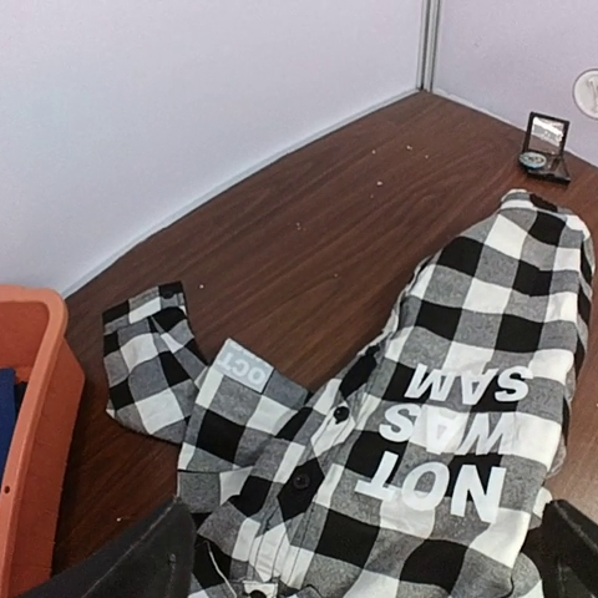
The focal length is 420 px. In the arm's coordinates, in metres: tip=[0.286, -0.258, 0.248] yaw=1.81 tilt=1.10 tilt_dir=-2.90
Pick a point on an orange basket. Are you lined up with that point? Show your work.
Orange basket: pixel (6, 327)
Going straight down, the gripper lands at: (367, 571)
Error right in the image ≈ -0.372 m
Error up in the image ≈ 0.172 m
Image right, in the arm's axes = (cos(yaw), sin(yaw)) = (cos(1.81), sin(1.81)) = (-0.237, 0.972)
Image up, in the arm's axes = (-sin(yaw), cos(yaw)) = (-0.972, -0.237)
Move = error right * image right + error up * image up = -0.372 * (-0.237, 0.972) + 0.172 * (-0.972, -0.237) = (-0.079, -0.402) m
Goal = tip + move = (0.286, -0.258) + (-0.079, -0.402) = (0.207, -0.660) m
Distance to move = sqrt((-0.079)^2 + (-0.402)^2) = 0.410 m
Lined up (within 0.02 m)? 0.410 >= 0.02, so no
